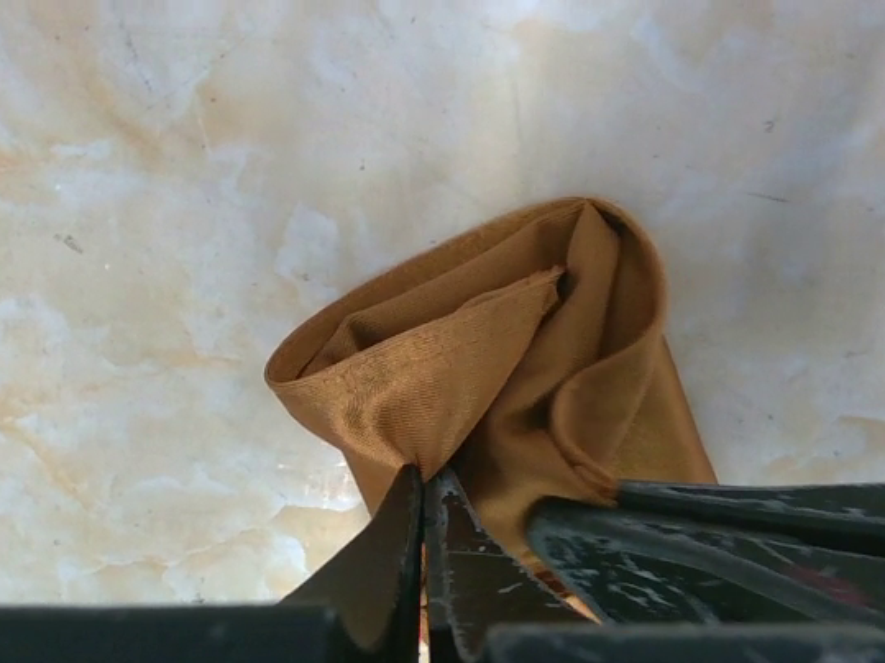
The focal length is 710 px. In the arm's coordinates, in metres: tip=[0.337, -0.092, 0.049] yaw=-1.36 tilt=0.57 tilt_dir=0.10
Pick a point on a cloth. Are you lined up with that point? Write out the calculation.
Cloth: at (485, 365)
Spot straight below the gripper: (417, 430)
Offset right in the image ≈ 0.011 m
Offset up in the image ≈ 0.027 m
Image right, in the arm's axes = (cos(yaw), sin(yaw)) = (cos(-1.36), sin(-1.36)) = (0.209, -0.978)
Image up, in the arm's axes = (-sin(yaw), cos(yaw)) = (0.978, 0.209)
Move = offset right · image right + offset up · image up = 0.011 · (0.209, -0.978) + 0.027 · (0.978, 0.209) = (0.029, -0.005) m
New position = tip + move = (0.337, -0.092) + (0.029, -0.005) = (0.366, -0.097) m
Distance to move = √(0.029² + (-0.005)²) = 0.029 m
Lined up (within 0.02 m)? 0.029 ≥ 0.02, so no
